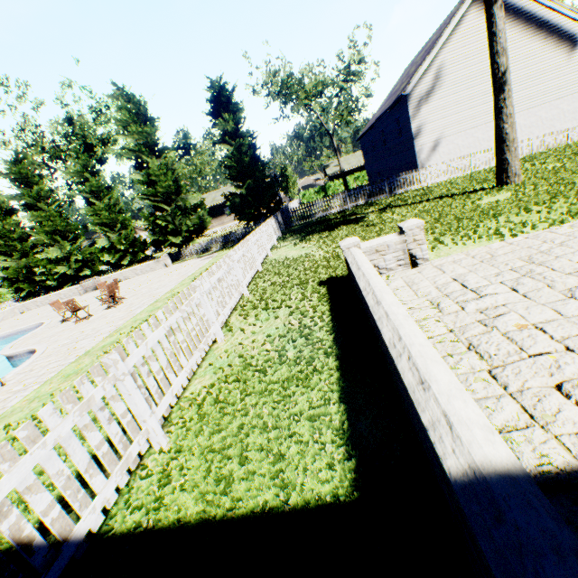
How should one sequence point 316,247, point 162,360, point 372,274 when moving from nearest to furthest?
point 162,360 → point 372,274 → point 316,247

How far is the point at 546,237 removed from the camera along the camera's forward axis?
5.73 metres

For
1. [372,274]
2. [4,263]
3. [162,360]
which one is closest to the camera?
[162,360]

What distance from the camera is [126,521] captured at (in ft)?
9.17

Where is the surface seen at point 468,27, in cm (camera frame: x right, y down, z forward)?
(1084, -1580, 1747)

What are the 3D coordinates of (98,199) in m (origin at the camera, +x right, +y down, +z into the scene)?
(-16.17, -7.64, 24.58)

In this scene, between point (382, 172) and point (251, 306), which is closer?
point (251, 306)

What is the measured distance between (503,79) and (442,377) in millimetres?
13233

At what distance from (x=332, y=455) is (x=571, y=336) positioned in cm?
292

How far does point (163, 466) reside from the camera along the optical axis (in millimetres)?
3291

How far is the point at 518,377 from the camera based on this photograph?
9.48 feet

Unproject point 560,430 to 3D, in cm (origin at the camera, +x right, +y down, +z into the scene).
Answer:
(217, 113, 231)

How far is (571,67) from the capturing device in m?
17.7

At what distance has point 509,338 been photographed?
3.45 m

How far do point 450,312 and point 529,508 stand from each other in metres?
3.45

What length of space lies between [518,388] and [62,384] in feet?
28.3

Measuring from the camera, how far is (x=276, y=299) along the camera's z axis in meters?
7.35

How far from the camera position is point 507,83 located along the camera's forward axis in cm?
1032

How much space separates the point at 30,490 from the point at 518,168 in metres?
15.4

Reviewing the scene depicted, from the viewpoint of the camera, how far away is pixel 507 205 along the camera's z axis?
28.8 feet

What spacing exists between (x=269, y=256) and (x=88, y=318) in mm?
8560

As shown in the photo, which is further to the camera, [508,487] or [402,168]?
[402,168]

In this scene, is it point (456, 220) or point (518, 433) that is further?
point (456, 220)
